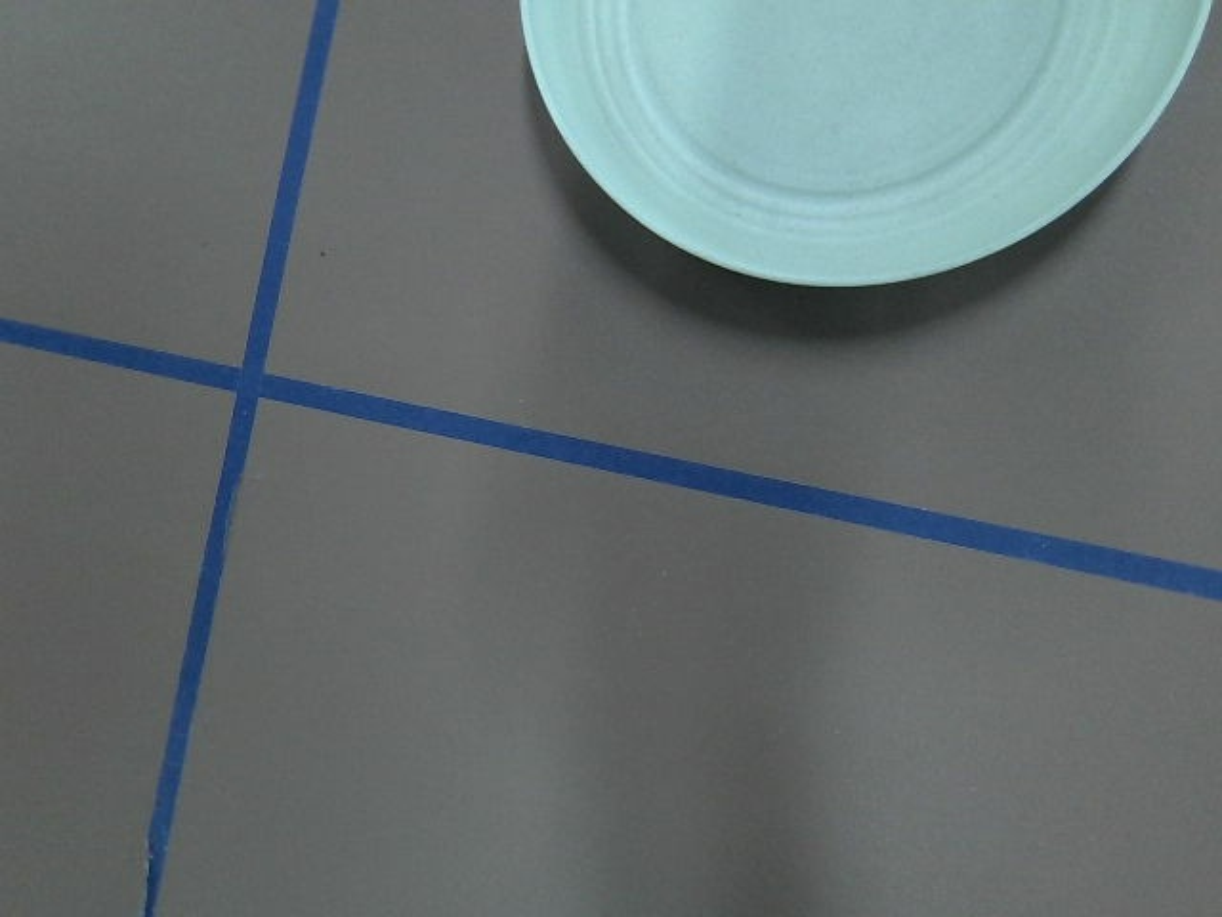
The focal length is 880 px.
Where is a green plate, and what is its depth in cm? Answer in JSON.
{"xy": [804, 142], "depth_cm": 32.1}
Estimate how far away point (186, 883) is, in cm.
37.2
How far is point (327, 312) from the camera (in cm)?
36.1
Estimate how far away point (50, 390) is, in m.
0.38
